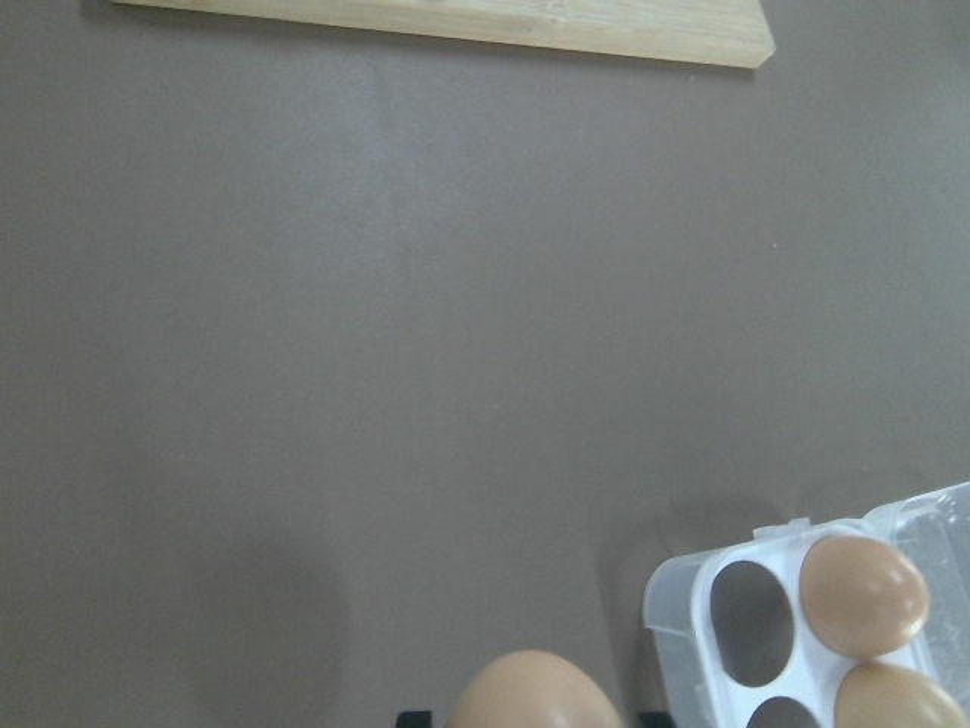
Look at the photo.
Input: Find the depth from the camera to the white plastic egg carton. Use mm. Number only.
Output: 237
